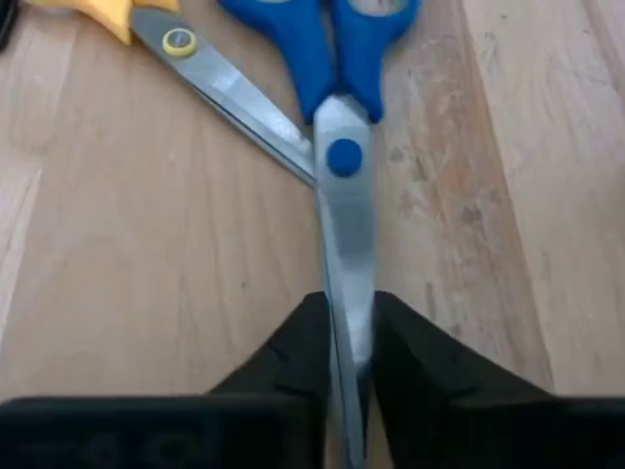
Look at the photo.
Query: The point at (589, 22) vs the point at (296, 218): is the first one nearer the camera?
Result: Nope
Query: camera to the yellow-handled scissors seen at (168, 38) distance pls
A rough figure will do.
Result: Approximately 5 inches.
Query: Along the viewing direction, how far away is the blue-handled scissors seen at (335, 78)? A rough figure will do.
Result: Around 5 inches.
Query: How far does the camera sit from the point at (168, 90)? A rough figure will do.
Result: 5 inches from the camera.
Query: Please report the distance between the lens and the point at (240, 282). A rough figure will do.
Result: I'd estimate 4 inches.
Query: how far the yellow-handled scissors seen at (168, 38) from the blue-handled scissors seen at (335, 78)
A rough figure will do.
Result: It's about 2 inches.
